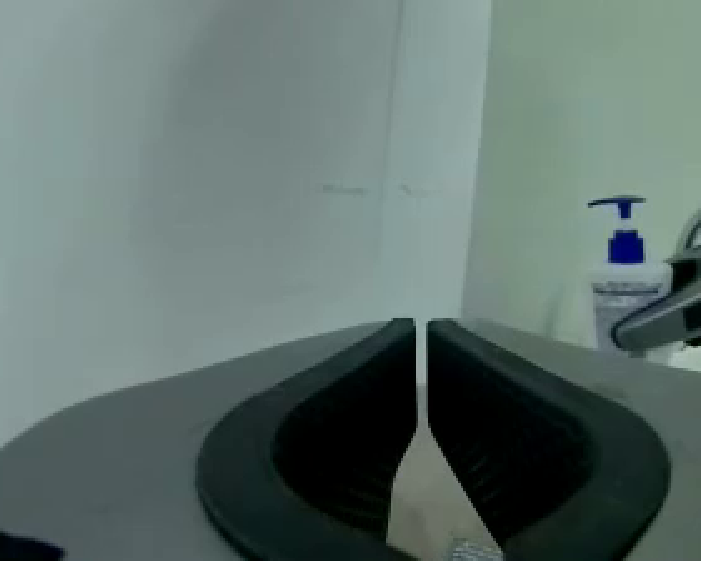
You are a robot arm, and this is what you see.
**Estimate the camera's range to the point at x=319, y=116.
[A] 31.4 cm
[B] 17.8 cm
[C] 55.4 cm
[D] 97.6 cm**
A

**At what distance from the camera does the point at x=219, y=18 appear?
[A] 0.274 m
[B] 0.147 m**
A

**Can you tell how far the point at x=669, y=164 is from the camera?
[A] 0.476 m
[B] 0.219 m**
A

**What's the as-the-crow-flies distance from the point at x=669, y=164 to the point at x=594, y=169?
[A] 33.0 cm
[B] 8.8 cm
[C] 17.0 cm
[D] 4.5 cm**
C

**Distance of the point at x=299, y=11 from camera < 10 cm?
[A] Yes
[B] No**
B

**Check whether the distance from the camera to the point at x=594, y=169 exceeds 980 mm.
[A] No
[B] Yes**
A

